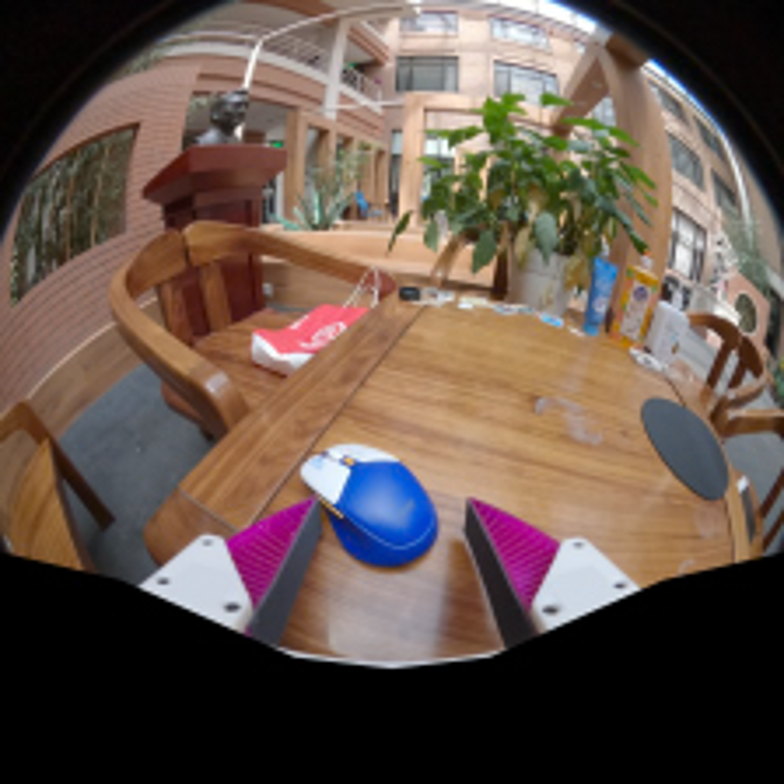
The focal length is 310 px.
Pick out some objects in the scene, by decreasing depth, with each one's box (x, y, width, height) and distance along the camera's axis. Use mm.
wooden chair: [430, 231, 78, 70], 955 mm
red wooden pedestal: [144, 144, 143, 192], 910 mm
green potted plant: [424, 94, 230, 218], 758 mm
red shopping bag: [252, 270, 126, 104], 601 mm
blue tube: [584, 256, 32, 80], 464 mm
wooden chair: [108, 220, 260, 218], 351 mm
blue computer mouse: [301, 444, 137, 123], 173 mm

